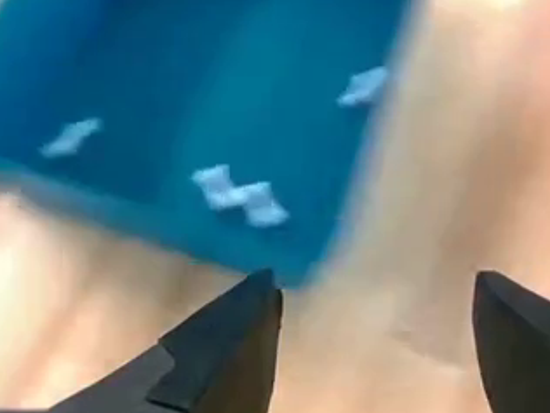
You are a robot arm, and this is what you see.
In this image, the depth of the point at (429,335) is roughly 0.266 m.
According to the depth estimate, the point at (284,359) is 0.264 m from the camera.
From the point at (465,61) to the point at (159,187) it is 0.195 m.
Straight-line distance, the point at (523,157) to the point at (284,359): 0.172 m.
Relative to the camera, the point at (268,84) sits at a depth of 0.328 m.
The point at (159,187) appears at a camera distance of 0.302 m.
